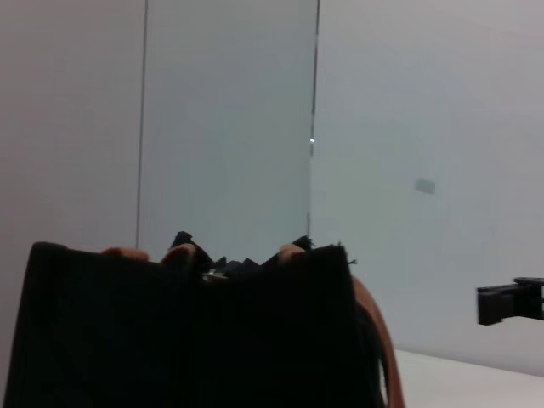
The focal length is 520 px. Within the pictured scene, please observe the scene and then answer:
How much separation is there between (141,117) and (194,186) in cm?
12.9

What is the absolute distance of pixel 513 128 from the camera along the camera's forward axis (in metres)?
0.797

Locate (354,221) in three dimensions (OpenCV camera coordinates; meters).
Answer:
(0.154, 0.026, 0.898)

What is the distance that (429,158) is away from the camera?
0.849m

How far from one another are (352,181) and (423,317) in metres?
0.254

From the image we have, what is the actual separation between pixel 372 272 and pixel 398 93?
307 mm

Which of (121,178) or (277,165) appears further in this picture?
(277,165)

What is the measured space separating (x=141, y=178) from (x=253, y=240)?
0.253m

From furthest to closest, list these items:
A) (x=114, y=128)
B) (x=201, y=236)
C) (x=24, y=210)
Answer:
(x=201, y=236), (x=114, y=128), (x=24, y=210)

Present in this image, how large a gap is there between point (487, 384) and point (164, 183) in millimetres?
515

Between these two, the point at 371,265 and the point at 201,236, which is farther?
the point at 371,265

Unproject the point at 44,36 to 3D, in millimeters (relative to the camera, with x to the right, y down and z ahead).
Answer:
(-230, -177, 544)

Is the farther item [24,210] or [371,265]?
[371,265]

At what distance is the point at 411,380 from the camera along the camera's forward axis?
713 millimetres

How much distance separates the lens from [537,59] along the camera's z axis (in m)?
0.790

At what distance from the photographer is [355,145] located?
0.906 meters

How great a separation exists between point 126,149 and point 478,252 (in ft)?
1.790

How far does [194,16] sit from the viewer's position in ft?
2.371

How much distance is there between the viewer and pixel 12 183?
0.521m

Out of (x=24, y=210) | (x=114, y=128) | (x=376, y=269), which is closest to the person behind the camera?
(x=24, y=210)

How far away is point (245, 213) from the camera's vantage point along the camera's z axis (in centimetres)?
83.3

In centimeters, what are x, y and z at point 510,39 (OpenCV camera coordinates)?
(37.7, -25.9, 80.9)

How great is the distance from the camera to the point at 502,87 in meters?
0.809
